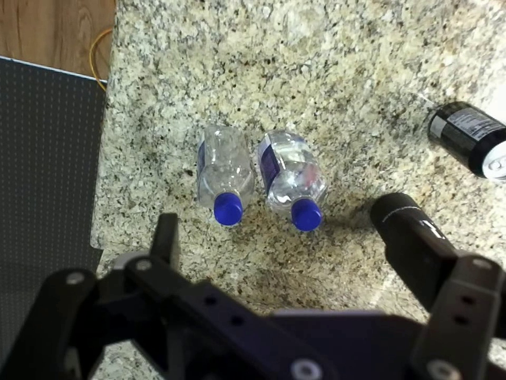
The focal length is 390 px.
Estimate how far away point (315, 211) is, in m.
0.40
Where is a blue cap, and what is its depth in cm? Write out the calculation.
Location: (228, 211)
Endpoints: (228, 192), (228, 225)
Size in the image = 225 − 192 = 33 px
Physical size ≈ 3.4 cm
Depth = focal length × physical size / size in the image = 390 × 3.4 / 33 = 40.2 cm
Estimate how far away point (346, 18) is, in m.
0.47
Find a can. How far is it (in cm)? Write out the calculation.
Location: (488, 145)
Endpoints: (464, 164), (490, 116)
Size in the image = √((490 − 464)² + (164 − 116)²) = 55 px
Physical size ≈ 6.3 cm
Depth = focal length × physical size / size in the image = 390 × 6.3 / 55 = 44.7 cm
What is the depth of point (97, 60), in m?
1.31
